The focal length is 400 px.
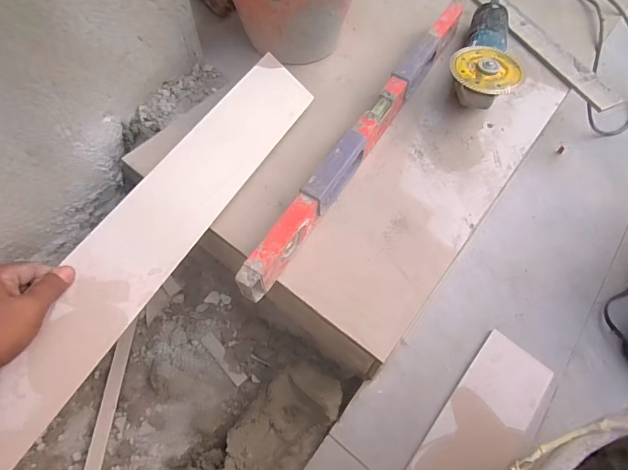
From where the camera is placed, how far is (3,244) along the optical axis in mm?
549

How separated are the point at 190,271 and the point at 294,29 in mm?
391

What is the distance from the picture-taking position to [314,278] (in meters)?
0.472

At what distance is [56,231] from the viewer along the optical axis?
602mm

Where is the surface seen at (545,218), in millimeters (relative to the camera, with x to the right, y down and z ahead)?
(370, -27, 618)

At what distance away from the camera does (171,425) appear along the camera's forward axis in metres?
0.549

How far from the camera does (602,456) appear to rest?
42.2cm

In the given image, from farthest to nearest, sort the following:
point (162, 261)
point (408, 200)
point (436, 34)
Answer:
point (436, 34), point (408, 200), point (162, 261)

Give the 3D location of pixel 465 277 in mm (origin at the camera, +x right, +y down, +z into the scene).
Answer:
(219, 61, 569)

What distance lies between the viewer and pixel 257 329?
0.592 m

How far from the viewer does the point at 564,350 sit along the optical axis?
53.2 centimetres

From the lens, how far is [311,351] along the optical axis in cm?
56.6

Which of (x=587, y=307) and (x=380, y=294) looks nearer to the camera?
(x=380, y=294)

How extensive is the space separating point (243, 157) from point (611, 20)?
70.8 cm

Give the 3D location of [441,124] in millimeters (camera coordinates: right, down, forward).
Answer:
(191, -166, 581)

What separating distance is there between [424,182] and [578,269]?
0.279 meters

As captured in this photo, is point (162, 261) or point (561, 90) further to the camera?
point (561, 90)

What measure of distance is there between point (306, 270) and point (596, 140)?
60.5cm

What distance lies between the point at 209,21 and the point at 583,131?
692mm

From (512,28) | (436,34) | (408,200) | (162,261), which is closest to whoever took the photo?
(162,261)

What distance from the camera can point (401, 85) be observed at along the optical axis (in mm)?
538

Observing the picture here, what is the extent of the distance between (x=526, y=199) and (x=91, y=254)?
615mm

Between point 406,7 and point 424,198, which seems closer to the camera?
point 424,198
